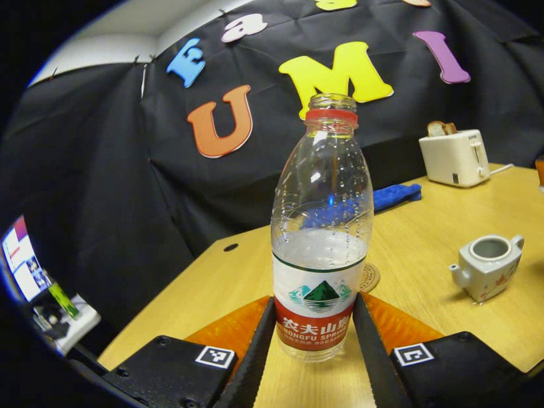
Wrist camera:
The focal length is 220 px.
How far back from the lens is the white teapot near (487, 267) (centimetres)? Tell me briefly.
Measured from the camera, the white teapot near (487, 267) is 10.0 centimetres away.
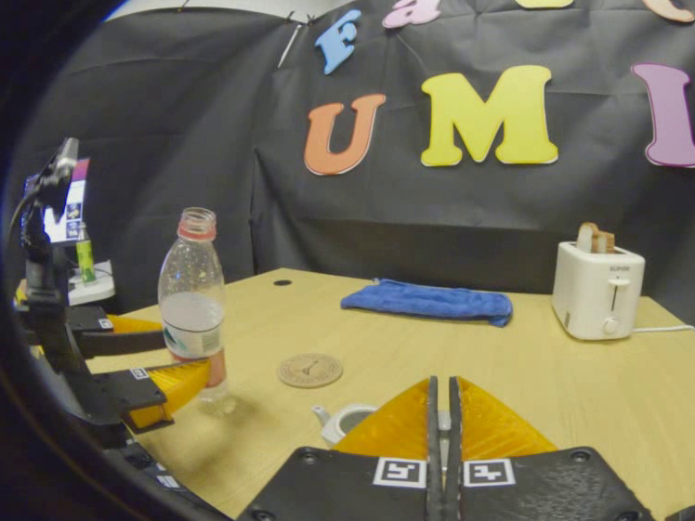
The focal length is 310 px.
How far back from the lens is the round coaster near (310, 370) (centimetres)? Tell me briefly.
Measured from the camera, the round coaster near (310, 370) is 39.8 centimetres away.
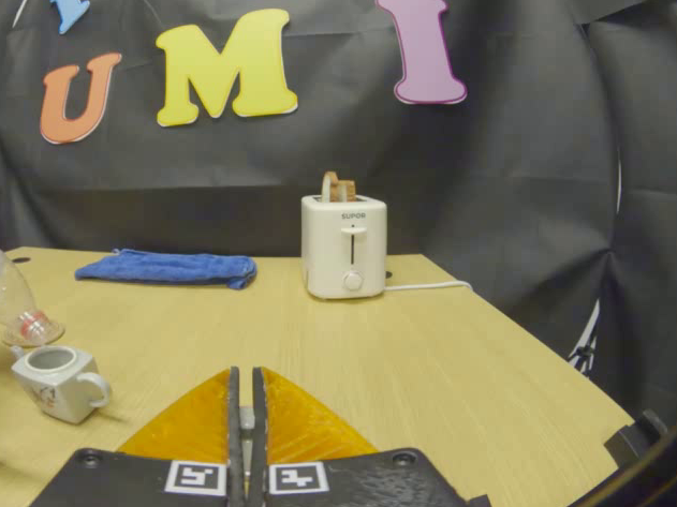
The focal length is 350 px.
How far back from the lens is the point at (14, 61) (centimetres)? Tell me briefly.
Measured from the camera, the point at (14, 61) is 61.0 centimetres away.
